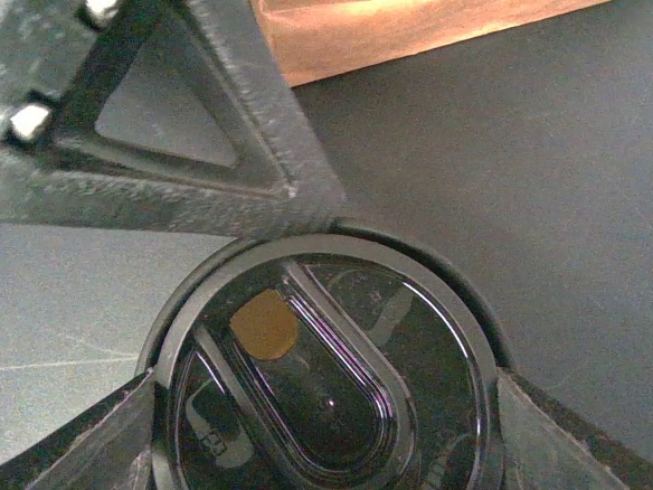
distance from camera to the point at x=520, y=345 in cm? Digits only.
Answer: 20.7
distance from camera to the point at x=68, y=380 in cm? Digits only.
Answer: 20.5
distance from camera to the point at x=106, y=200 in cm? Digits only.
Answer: 7.6
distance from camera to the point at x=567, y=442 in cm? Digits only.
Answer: 6.8
